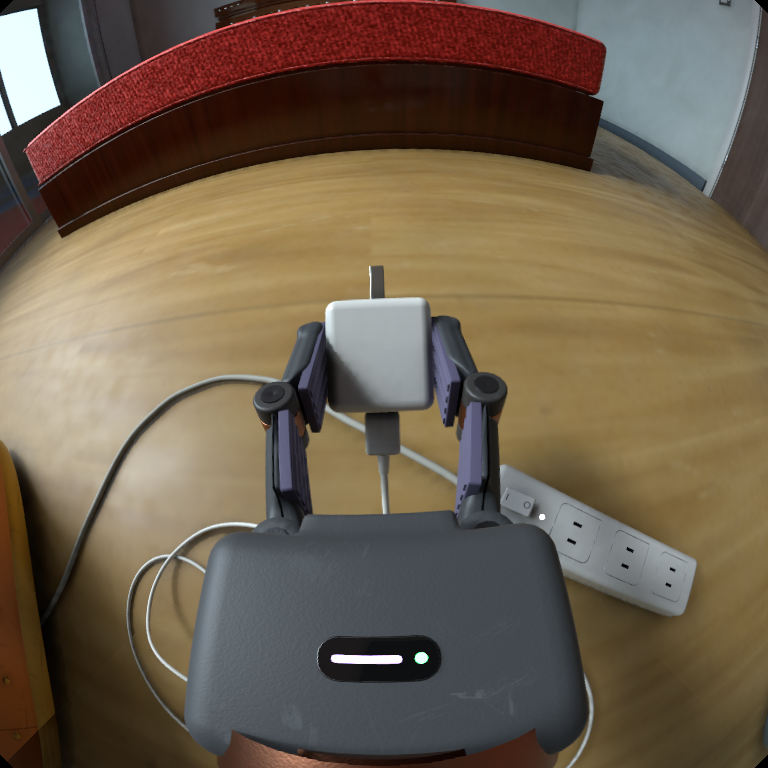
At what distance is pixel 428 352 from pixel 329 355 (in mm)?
41

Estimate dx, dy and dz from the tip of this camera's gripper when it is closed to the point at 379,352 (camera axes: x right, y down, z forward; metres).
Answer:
(0.000, -0.002, -0.006)

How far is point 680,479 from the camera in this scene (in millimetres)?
207

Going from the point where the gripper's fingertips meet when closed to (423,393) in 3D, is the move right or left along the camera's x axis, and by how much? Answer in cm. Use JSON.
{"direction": "right", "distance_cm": 1.8}

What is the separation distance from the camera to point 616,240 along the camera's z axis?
1.416ft

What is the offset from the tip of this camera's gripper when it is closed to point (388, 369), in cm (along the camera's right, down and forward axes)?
(0.4, 0.5, -0.6)

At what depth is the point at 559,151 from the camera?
63.0 centimetres

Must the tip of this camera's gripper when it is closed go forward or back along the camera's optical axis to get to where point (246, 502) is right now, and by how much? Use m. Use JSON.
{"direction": "forward", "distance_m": 0.086}

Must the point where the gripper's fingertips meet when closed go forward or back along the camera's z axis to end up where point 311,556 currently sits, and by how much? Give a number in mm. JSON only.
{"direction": "back", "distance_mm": 85}

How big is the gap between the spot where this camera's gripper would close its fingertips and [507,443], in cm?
15.9

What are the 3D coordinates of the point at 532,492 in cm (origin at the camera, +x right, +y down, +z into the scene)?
(10.0, 7.3, 19.3)

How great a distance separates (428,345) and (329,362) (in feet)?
0.135

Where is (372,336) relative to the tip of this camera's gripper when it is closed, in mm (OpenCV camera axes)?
(-3, -9, -6)

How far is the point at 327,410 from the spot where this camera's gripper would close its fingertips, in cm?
12.6

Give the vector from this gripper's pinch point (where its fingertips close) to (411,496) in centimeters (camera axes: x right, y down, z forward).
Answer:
(2.2, 9.3, 8.8)

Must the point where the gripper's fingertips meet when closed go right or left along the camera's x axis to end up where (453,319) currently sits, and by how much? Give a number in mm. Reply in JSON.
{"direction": "right", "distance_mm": 32}

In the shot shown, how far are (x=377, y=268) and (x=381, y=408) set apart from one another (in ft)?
0.200

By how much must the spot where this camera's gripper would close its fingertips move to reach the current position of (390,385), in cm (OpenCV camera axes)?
(0.4, 1.1, -0.6)

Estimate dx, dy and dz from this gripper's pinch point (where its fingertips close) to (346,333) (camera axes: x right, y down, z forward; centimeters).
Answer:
(-1.4, -1.0, -0.6)

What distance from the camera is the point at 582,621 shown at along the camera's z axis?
158 millimetres
